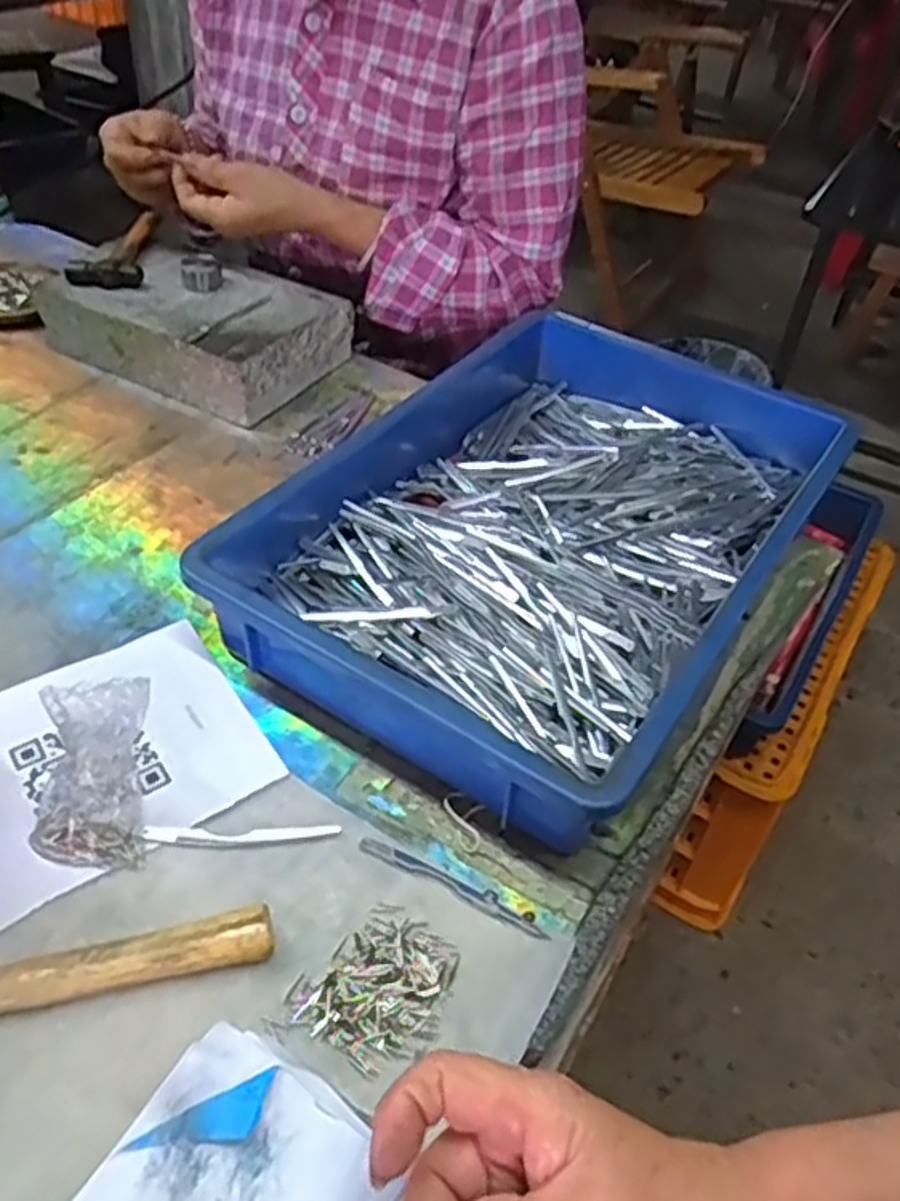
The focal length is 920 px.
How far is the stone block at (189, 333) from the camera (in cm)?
82.5
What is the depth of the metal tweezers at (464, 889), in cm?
48.1
